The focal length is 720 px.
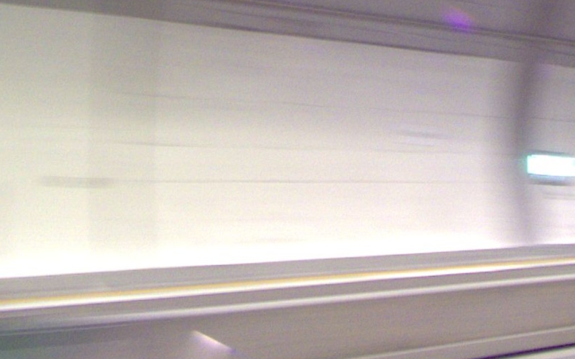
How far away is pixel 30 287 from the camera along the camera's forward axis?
7797mm

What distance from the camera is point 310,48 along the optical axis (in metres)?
9.93

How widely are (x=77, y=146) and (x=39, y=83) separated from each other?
2.70ft

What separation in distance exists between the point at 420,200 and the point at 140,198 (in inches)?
166

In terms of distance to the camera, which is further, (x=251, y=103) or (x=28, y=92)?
(x=251, y=103)

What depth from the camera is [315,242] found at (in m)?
10.0

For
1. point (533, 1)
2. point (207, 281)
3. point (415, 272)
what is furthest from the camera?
point (533, 1)

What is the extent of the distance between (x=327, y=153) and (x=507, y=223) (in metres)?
3.45

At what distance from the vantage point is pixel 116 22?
8833 millimetres

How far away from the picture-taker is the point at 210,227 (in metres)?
9.43

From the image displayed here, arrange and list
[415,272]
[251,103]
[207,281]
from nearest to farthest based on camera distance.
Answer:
[207,281] < [415,272] < [251,103]

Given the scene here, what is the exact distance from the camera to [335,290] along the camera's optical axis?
25.6 ft

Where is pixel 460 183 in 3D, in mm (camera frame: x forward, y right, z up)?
(11268, 2772, -72)

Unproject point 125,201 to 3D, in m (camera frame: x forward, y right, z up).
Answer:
(9.20, -1.98, -0.25)

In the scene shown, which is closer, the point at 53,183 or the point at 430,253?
the point at 53,183

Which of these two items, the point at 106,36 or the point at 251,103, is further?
the point at 251,103

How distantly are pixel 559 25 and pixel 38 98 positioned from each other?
800cm

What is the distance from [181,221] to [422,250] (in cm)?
364

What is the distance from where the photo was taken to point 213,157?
9.64 metres

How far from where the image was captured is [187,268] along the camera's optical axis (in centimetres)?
906

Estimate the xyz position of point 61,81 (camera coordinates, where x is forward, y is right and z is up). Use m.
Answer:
(8.77, -2.62, 1.11)

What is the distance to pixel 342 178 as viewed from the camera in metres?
10.4

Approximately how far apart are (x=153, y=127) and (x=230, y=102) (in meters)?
1.06
